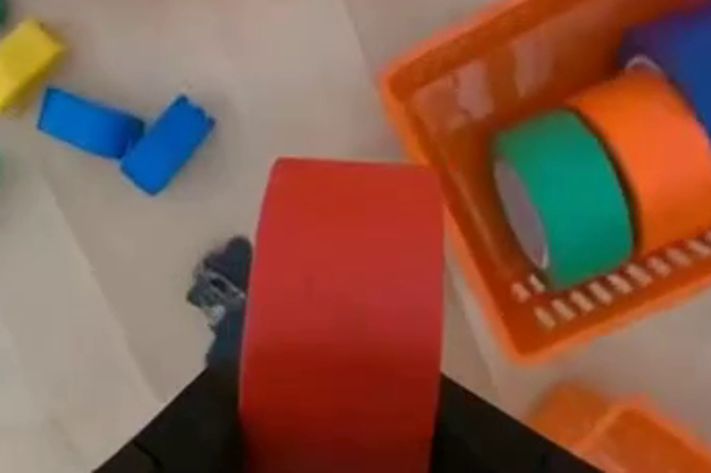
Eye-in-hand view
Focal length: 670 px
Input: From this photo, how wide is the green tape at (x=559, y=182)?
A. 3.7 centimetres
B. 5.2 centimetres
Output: A
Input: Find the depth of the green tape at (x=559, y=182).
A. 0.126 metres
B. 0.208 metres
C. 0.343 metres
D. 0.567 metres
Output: B
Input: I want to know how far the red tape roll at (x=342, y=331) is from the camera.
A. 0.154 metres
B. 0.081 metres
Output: B
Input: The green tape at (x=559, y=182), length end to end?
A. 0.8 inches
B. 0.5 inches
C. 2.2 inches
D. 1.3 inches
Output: C
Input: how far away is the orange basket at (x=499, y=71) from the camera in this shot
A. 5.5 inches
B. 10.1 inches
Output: B
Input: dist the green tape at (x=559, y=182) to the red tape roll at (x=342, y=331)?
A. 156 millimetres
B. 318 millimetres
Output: A
